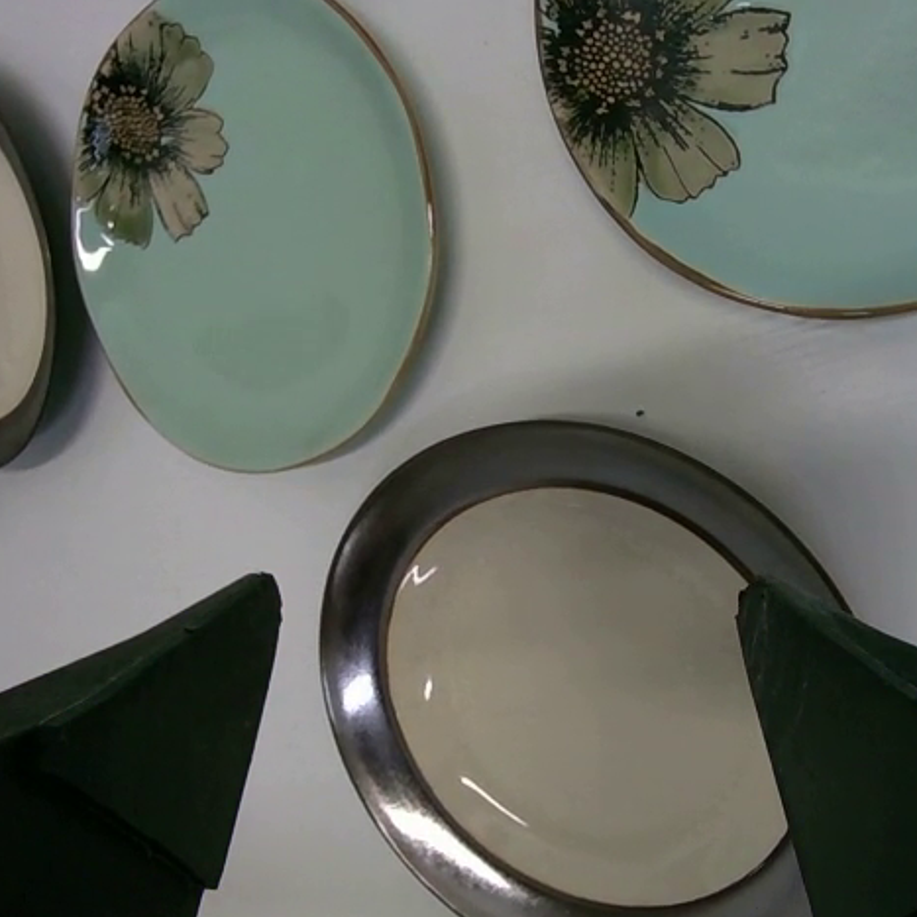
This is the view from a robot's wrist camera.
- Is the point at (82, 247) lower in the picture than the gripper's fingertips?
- No.
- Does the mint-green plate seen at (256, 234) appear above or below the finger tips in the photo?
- Above.
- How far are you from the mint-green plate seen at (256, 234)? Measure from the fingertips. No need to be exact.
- 25cm.
